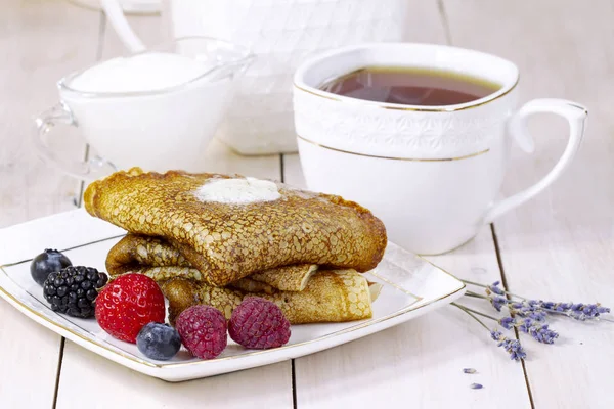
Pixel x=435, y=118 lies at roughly 24.2 inches from the camera.
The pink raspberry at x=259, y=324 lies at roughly 21.3 inches from the camera.
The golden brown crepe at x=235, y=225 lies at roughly 21.9 inches from the camera.
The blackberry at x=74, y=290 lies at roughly 22.4 inches from the camera.
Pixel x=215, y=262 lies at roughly 21.4 inches from the camera.
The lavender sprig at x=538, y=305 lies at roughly 23.7 inches from the camera.
